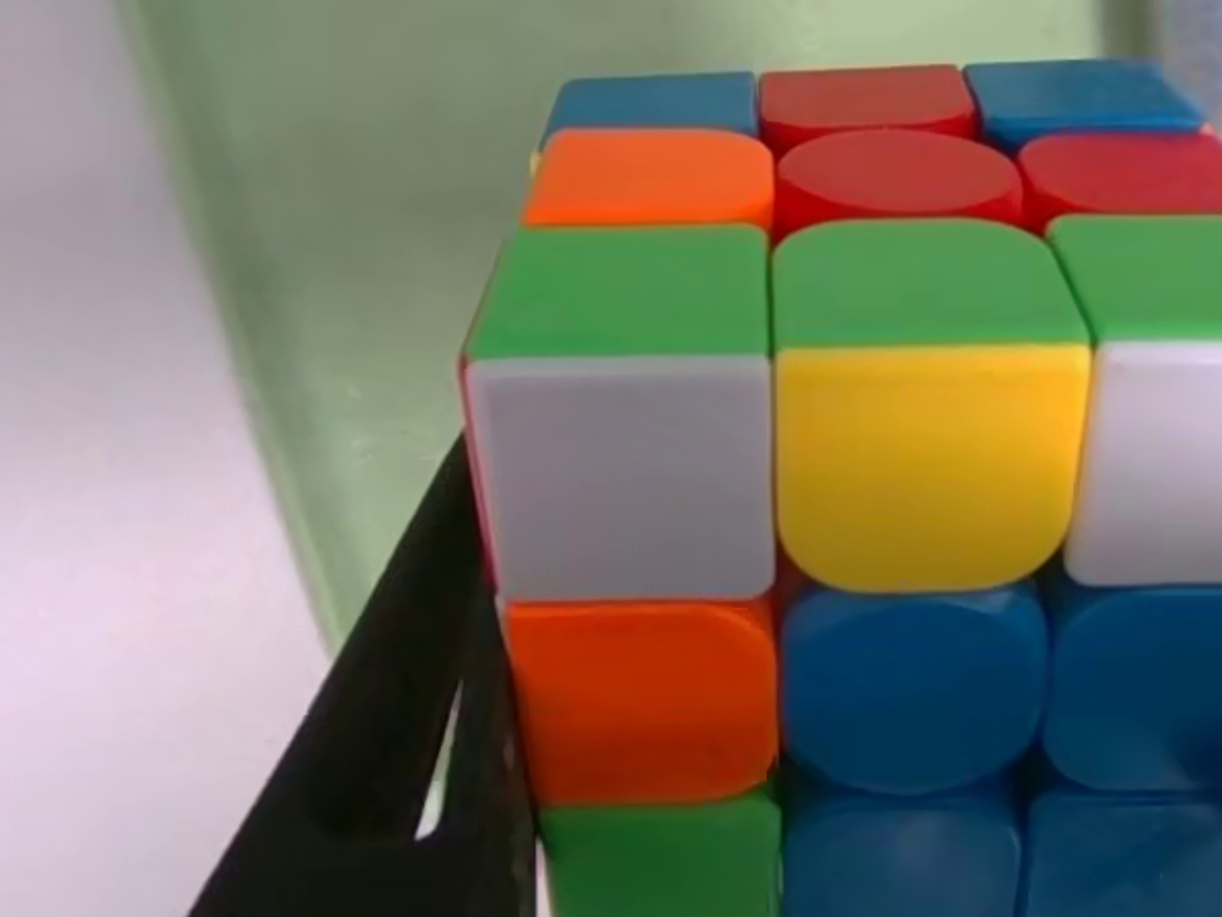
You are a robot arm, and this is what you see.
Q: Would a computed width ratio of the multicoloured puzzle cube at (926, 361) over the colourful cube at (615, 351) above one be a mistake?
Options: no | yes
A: no
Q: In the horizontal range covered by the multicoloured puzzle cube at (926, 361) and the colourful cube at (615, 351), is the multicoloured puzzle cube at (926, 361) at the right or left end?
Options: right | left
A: right
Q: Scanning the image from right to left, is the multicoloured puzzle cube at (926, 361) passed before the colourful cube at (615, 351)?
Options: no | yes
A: yes
